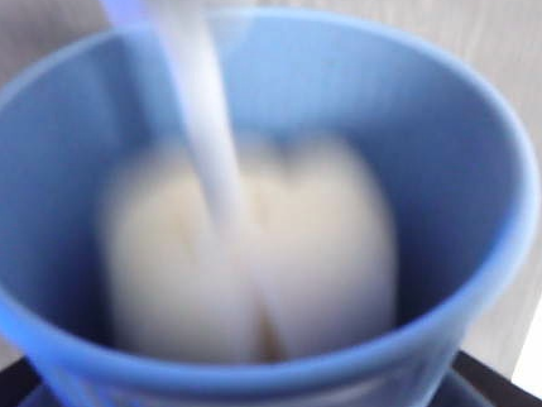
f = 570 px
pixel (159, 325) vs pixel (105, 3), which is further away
Pixel (105, 3) lies farther out.
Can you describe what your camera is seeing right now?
I'm looking down into a blue container with a blurry, cream-coloured object inside it. A pale, thin strip or rod reaches down into it from above, and behind the container is a greyish surface.
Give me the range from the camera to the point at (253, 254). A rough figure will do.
The camera is 11 cm from the point at (253, 254).
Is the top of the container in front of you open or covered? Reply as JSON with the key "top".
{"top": "open"}
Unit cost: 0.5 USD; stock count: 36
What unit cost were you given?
The unit cost is 0.5 USD.
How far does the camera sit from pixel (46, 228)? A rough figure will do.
Its depth is about 9 cm.
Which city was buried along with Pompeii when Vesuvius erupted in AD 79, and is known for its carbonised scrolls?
Herculaneum
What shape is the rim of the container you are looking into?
The rim is rounded, appearing as a wide oval from this angle.
